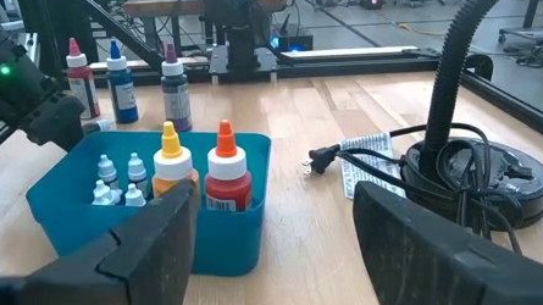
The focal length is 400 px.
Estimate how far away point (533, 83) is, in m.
3.01
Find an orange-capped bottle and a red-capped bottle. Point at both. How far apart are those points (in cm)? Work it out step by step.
Orange-capped bottle: at (172, 161), depth ≈ 27.3 cm
Red-capped bottle: at (227, 179), depth ≈ 27.1 cm
Offset in the image plane ≈ 4.0 cm
Depth offset = 27.3 - 27.1 = 0.2 cm
Straight-line distance = √(offset in the image plane² + depth offset²) = √(4.0² + 0.2²) = 4.0 cm
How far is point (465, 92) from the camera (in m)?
0.64
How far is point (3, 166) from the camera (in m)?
0.48
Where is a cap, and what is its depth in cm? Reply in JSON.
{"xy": [134, 192], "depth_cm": 35.0}
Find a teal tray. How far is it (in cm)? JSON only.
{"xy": [72, 221], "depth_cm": 28.4}
